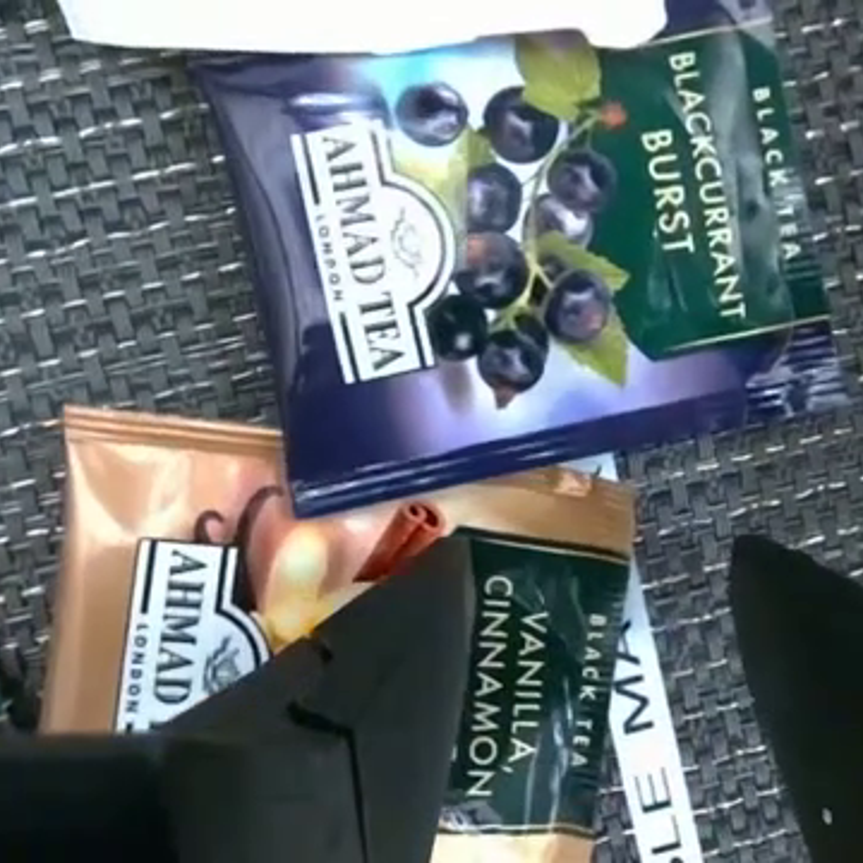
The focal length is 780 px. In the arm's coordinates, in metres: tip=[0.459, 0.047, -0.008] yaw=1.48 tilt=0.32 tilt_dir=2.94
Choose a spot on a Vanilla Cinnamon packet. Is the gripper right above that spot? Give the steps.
Vanilla Cinnamon packet: at (526, 677)
Where the gripper would land: (614, 565)
Offset right in the picture ≈ -0.013 m
Offset up in the picture ≈ -0.013 m
Picture right, in the arm's axes = (cos(yaw), sin(yaw)) = (cos(1.48), sin(1.48)) = (0.091, 0.996)
Picture up, in the arm's axes = (-sin(yaw), cos(yaw)) = (-0.996, 0.091)
Move = offset right × picture right + offset up × picture up = -0.013 × (0.091, 0.996) + (-0.013) × (-0.996, 0.091) = (0.012, -0.014) m
New position = tip + move = (0.459, 0.047) + (0.012, -0.014) = (0.471, 0.033) m
Length of the move = √(0.012² + (-0.014)²) = 0.018 m
Lined up (within 0.02 m)? 0.018 < 0.02, so yes
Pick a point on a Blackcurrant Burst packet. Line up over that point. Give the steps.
Blackcurrant Burst packet: at (526, 250)
Where the gripper would land: (614, 565)
Offset right in the picture ≈ -0.013 m
Offset up in the picture ≈ 0.042 m
Picture right, in the arm's axes = (cos(yaw), sin(yaw)) = (cos(1.48), sin(1.48)) = (0.091, 0.996)
Picture up, in the arm's axes = (-sin(yaw), cos(yaw)) = (-0.996, 0.091)
Move = offset right × picture right + offset up × picture up = -0.013 × (0.091, 0.996) + 0.042 × (-0.996, 0.091) = (-0.043, -0.009) m
New position = tip + move = (0.459, 0.047) + (-0.043, -0.009) = (0.416, 0.038) m
Length of the move = √((-0.043)² + (-0.009)²) = 0.044 m
Lined up already (within 0.02 m)? 0.044 ≥ 0.02, so no
